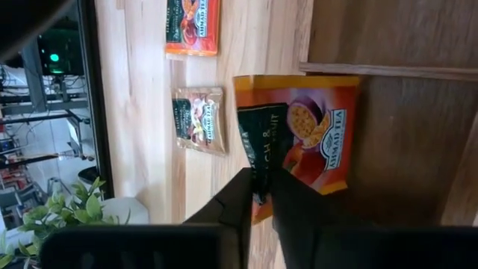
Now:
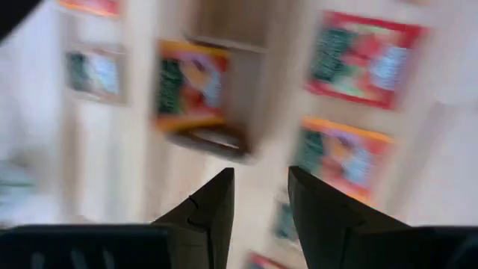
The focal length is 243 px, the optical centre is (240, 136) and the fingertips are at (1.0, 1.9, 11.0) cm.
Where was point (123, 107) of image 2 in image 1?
[224, 157]
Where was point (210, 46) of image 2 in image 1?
[332, 75]
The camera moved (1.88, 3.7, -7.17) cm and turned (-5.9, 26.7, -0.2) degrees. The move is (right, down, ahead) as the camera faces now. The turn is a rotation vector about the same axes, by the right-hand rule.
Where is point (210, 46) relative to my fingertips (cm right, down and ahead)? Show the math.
Match in image 1: (332, 75)
Lens distortion: small
Corrected for the turn = (332, 75) rotated by (5.9, -26.7, 0.2) degrees = (216, 52)
Parallax in x = 216 - 210 = 6 px, too small to triangulate
Estimated depth ≈ 21.7 cm
Right of the camera = (x - centre x) · depth / focal length = (210 - 240) · 21.7 / 243 = -2.7 cm
Down from the camera = (y - centre y) · depth / focal length = (46 - 136) · 21.7 / 243 = -8.0 cm
From the fingertips = (right, down, depth) - fingertips = (-2.7, -8.0, 21.7) - (1.0, 1.9, 11.0) = (-3.7, -9.9, 10.7) cm
Between the fingers? no
